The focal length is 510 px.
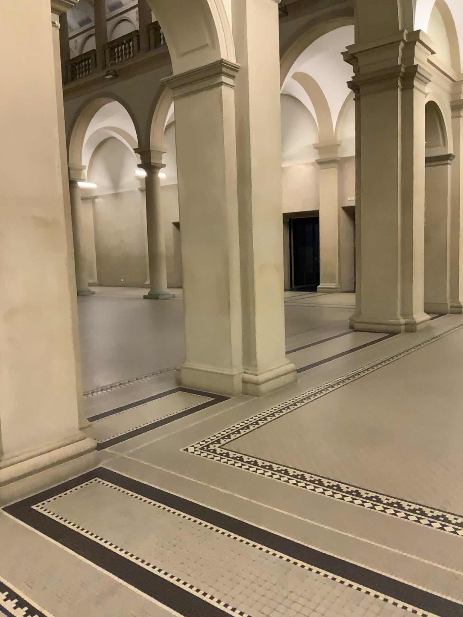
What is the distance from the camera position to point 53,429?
336 cm

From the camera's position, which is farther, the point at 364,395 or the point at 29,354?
the point at 364,395

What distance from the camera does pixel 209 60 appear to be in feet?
16.1

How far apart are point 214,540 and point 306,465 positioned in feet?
3.35

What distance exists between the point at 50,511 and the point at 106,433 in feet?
3.80

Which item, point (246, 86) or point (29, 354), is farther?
point (246, 86)

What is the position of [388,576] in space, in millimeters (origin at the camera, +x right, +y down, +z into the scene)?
(695, 1209, 2264)

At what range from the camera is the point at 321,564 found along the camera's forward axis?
7.75 ft

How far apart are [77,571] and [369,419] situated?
2662 millimetres

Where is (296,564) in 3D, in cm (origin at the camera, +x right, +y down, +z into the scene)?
(30, 121, 237)

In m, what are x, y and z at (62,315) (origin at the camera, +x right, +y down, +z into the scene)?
(-1.11, 0.09, 3.39)

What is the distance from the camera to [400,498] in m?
2.93

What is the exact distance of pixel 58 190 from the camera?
10.9 feet

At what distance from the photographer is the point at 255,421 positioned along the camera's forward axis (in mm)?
4309

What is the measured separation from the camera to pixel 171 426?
4.25m

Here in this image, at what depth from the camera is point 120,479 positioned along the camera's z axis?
330cm

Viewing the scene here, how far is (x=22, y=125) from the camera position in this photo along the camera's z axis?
3125 mm

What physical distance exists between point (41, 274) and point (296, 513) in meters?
2.10

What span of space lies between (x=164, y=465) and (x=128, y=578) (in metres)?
1.20

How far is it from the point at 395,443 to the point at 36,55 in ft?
11.6
